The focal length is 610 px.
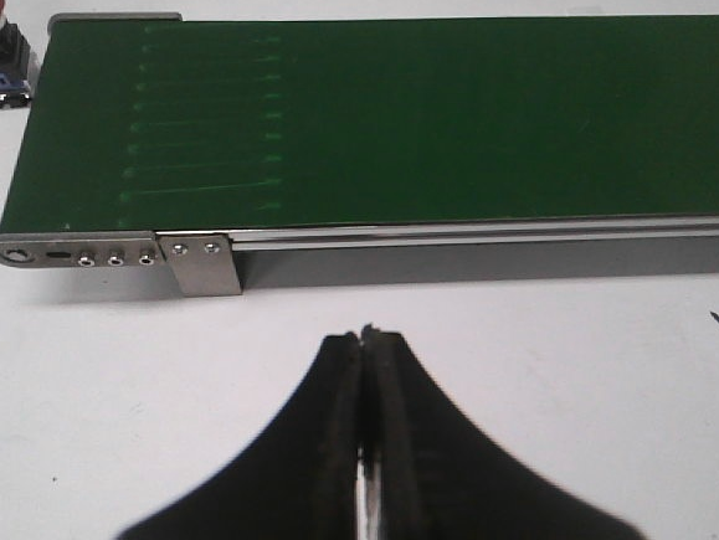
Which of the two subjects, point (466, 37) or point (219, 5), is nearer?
point (466, 37)

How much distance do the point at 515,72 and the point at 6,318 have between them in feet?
1.09

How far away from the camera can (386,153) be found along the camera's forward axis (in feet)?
1.10

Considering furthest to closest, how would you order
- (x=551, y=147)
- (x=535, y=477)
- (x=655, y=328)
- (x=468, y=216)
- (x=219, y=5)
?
1. (x=219, y=5)
2. (x=655, y=328)
3. (x=551, y=147)
4. (x=468, y=216)
5. (x=535, y=477)

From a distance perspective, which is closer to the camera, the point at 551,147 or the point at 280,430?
the point at 280,430

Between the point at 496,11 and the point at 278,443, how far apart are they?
19.49 inches

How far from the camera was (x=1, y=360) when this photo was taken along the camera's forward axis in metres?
0.34

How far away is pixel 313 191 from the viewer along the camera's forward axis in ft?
1.05

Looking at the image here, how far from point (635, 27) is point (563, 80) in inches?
2.74

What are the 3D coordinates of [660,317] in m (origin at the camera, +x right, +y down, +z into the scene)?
(0.183, 0.028, 0.378)

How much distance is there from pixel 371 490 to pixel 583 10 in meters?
0.50

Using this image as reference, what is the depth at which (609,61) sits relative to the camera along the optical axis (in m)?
0.38

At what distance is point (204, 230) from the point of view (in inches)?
12.03

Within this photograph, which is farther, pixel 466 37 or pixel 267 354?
pixel 466 37

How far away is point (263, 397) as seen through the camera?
1.119 feet

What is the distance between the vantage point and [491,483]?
65 mm

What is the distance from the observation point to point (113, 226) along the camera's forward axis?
11.94 inches

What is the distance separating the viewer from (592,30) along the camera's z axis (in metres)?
0.39

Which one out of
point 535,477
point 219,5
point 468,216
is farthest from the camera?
point 219,5

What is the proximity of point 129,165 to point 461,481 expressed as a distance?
0.30 metres

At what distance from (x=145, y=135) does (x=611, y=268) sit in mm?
292

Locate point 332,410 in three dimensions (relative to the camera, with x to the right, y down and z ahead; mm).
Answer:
(-4, 19, 84)

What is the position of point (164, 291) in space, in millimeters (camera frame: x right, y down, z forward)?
(-116, 12, 367)
